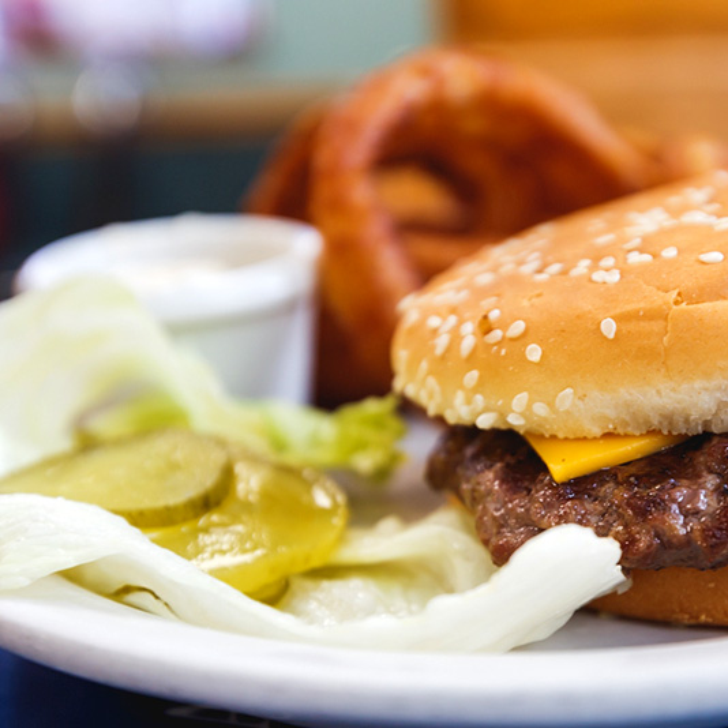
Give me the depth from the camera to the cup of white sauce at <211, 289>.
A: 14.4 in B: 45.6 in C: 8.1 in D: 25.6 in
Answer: A: 14.4 in
